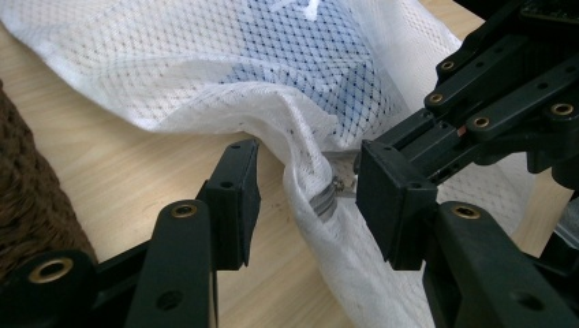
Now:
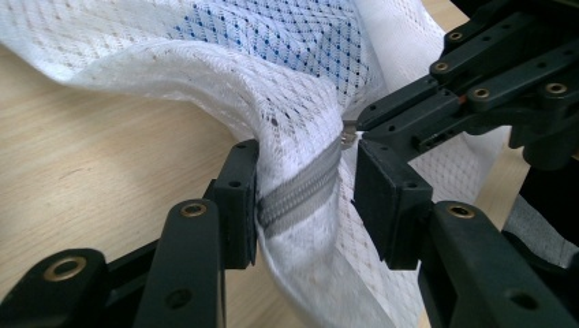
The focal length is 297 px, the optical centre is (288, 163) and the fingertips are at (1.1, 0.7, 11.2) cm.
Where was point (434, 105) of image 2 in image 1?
[432, 140]
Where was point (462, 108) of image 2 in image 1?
[464, 139]
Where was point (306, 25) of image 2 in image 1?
[328, 71]
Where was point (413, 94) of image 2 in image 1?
[409, 130]
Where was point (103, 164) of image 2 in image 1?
[171, 198]
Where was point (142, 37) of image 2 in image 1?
[201, 85]
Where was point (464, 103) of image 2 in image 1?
[465, 134]
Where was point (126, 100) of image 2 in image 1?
[197, 140]
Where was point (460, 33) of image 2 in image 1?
[452, 62]
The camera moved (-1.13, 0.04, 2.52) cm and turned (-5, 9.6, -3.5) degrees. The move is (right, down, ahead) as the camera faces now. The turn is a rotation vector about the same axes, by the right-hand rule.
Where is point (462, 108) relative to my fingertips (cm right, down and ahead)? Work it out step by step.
Match in image 1: (464, 139)
Lens distortion: small
With the camera's turn undone = (464, 139) rotated by (5, -9.6, 3.5) degrees = (405, 124)
Disparity in x = 405 - 462 = -57 px
Pixels from centre = 405 - 288 = 117 px
Depth = (focal length × move right - pixels from centre × move ahead) / disparity = (297 × (-1.13) - 117 × 2.52) / (-57) = (-335.61 - 294.84) / (-57) = -630.45 / (-57) = 11.1 cm
Right of the camera = (x - centre x) × depth / focal length = (462 - 288) × 11.1 / 297 = 6.5 cm
Down from the camera = (y - centre y) × depth / focal length = (108 - 163) × 11.1 / 297 = -2.1 cm
Offset = (right, down, depth) - fingertips = (6.5, -2.1, 11.1) - (1.1, 0.7, 11.2) = (5.4, -2.8, -0.1) cm
Between the fingers? no
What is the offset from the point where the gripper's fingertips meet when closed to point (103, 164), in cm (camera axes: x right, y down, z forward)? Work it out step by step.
Match in image 1: (171, 198)
Lens distortion: small
With the camera's turn undone = (171, 198) rotated by (5, -9.6, 3.5) degrees = (108, 164)
Disparity in x = 108 - 103 = 5 px, too small to triangulate
Estimated depth ≈ 13.4 cm
Right of the camera = (x - centre x) × depth / focal length = (103 - 288) × 13.4 / 297 = -8.3 cm
Down from the camera = (y - centre y) × depth / focal length = (164 - 163) × 13.4 / 297 = 0.0 cm
Offset = (right, down, depth) - fingertips = (-8.3, 0.0, 13.4) - (1.1, 0.7, 11.2) = (-9.4, -0.7, 2.2) cm
Between the fingers? no
